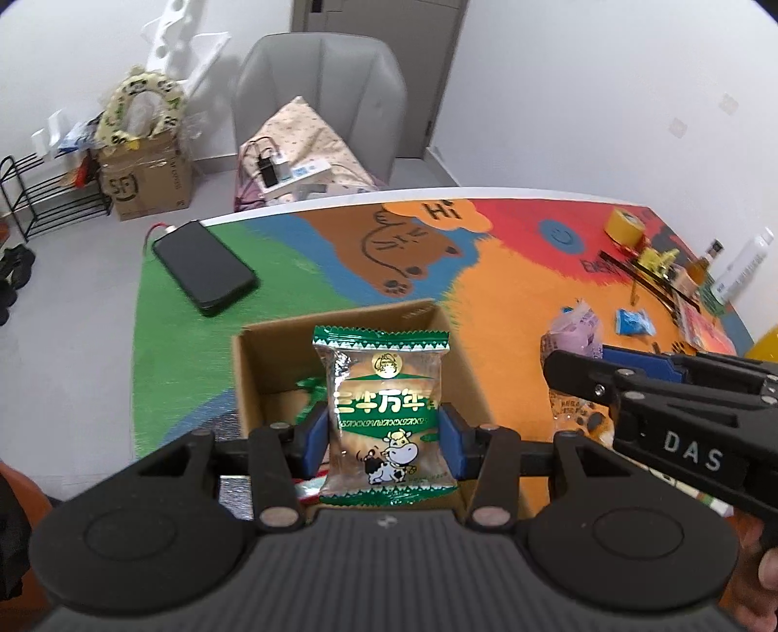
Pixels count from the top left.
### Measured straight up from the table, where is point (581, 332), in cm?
It's 19.4 centimeters up.

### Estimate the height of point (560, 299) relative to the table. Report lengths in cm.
Its height is 0.0 centimeters.

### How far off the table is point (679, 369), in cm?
Its height is 21.8 centimeters.

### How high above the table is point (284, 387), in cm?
It's 1.8 centimeters up.

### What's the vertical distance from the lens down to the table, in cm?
The camera is at 30.6 centimeters.

